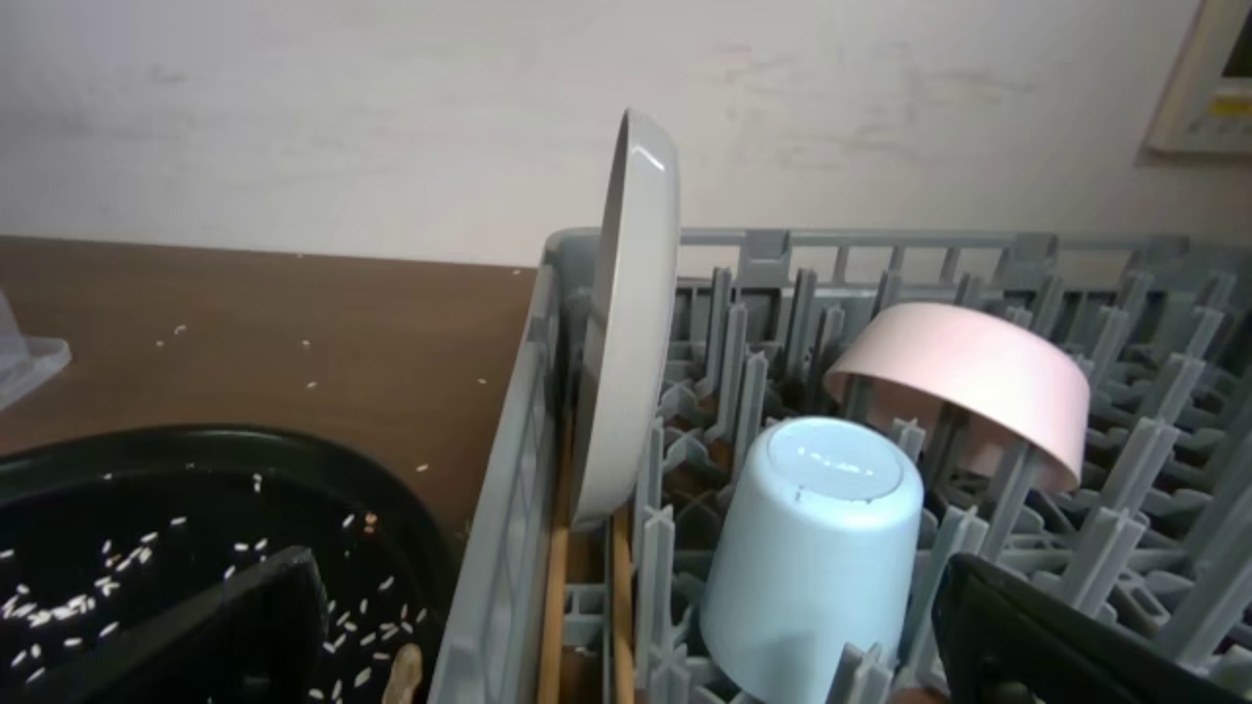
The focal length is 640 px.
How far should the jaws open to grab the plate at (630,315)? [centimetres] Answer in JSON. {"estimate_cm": 2}
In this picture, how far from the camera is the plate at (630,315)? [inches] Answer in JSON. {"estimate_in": 7}
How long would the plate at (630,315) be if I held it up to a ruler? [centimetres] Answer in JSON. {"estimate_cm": 13}
